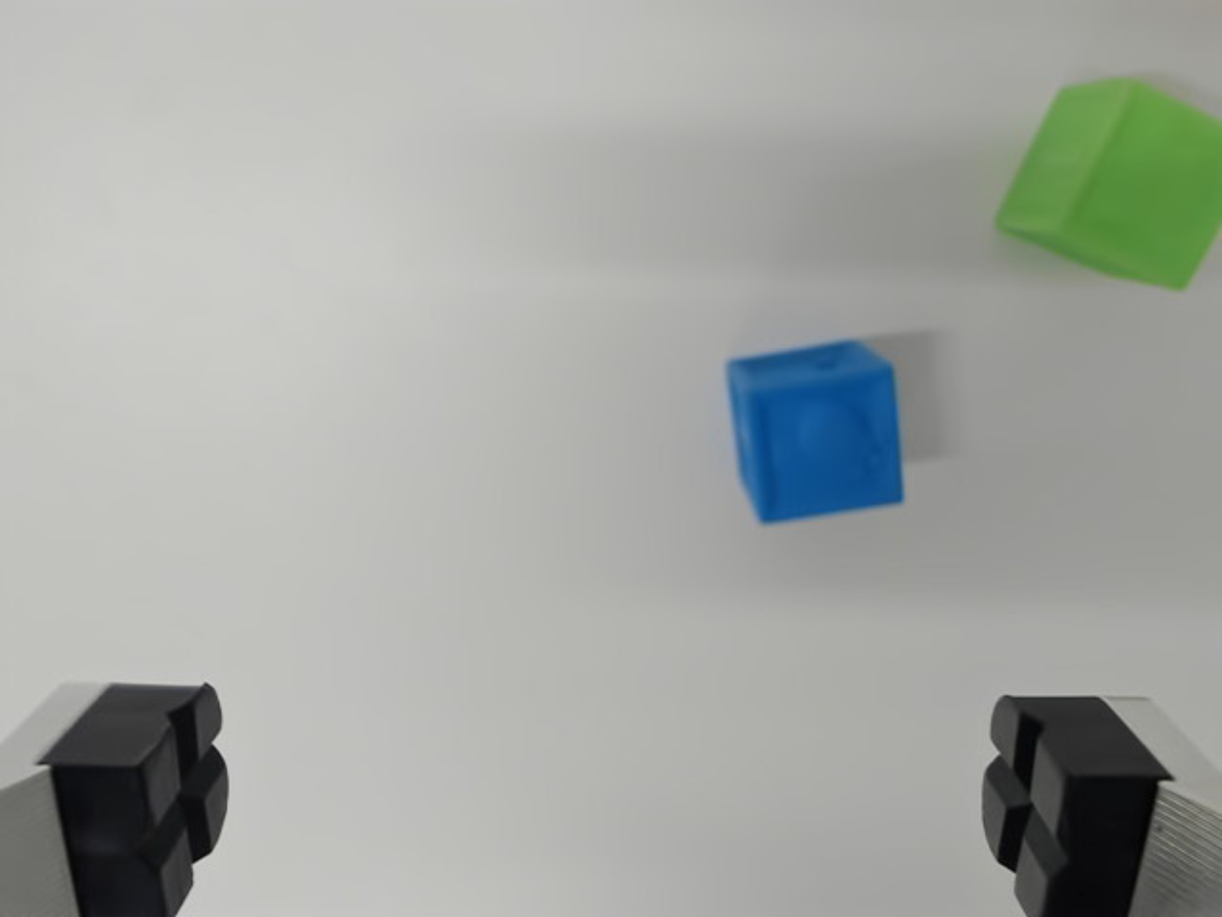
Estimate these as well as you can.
In the image, which direction should the green cube at (x=1117, y=186) be nudged to increase its distance from the blue cube at (x=816, y=411), right or left?
right

Once the picture is rotated 180 degrees, which would have the smaller top-origin y pixel value, the green cube at (x=1117, y=186) or the blue cube at (x=816, y=411)?
the blue cube

Sorting the green cube at (x=1117, y=186) and the blue cube at (x=816, y=411) by pixel row counted from the top, smallest first, which ends up first in the list: the blue cube at (x=816, y=411) or the green cube at (x=1117, y=186)?
the green cube

Would cropping away the right half of the photo leave the blue cube at (x=816, y=411) in it?
no

